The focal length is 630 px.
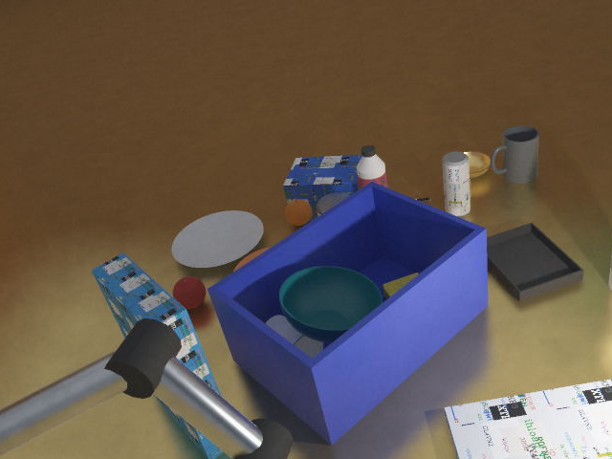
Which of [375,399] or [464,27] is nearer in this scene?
[375,399]

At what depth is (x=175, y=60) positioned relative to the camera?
2.507 m

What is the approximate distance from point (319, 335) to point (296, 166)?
65.5 centimetres

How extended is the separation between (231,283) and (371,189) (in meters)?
0.327

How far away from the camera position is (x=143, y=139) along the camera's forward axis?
1953 millimetres

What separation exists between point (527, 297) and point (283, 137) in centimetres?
90.8

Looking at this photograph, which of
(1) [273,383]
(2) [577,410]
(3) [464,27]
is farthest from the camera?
(3) [464,27]

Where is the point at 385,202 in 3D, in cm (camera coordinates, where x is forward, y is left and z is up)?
(116.6, -14.8, 5.1)

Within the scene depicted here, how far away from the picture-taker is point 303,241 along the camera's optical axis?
3.633ft

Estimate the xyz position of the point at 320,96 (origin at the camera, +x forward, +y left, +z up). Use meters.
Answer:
(1.971, -0.047, 0.418)

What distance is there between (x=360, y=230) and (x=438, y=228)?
169 millimetres

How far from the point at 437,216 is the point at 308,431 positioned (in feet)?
1.353

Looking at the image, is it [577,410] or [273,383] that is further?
[273,383]

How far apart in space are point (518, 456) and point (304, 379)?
0.306 m

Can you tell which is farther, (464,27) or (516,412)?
(464,27)

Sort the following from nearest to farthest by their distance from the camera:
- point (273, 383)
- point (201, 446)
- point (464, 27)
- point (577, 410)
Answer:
point (577, 410) < point (201, 446) < point (273, 383) < point (464, 27)

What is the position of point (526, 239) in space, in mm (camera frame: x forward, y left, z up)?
(1227, -432, -20)

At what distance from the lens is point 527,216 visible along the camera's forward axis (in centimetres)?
129.0

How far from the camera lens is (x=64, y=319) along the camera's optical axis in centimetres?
130.0

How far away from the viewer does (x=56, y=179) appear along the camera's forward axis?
183.7 centimetres

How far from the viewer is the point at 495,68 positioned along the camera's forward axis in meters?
1.900

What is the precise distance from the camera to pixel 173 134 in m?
1.941

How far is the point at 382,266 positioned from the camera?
4.080 feet
